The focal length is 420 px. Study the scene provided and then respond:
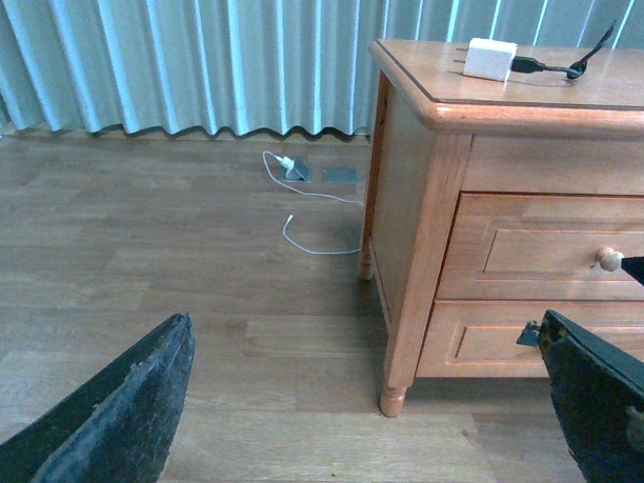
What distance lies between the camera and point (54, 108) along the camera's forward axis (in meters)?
1.639

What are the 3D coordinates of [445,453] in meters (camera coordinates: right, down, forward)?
(0.187, 0.319, 0.627)

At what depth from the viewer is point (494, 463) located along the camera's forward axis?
24.23 inches

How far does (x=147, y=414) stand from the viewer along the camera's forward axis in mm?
78

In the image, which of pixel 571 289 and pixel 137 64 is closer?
pixel 571 289

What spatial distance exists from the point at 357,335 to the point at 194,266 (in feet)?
1.407

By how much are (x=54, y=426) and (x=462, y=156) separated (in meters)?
0.408

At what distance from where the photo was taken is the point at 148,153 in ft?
5.129

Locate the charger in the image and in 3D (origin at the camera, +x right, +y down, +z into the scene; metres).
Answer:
[492,59], at (0.182, -0.194, 0.448)

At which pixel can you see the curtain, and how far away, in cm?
(194, 52), 153.5 cm

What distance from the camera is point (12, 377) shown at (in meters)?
0.719

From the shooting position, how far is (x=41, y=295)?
35.33 inches

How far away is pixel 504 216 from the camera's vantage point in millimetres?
459

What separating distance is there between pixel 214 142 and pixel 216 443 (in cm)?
128.1

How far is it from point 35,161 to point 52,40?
450mm

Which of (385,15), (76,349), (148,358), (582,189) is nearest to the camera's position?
(148,358)

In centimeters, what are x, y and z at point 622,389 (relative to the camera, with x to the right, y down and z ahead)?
(5.4, 2.7, 7.4)

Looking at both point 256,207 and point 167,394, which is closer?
point 167,394

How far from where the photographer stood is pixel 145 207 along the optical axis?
1.215 meters

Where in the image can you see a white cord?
[316,196]
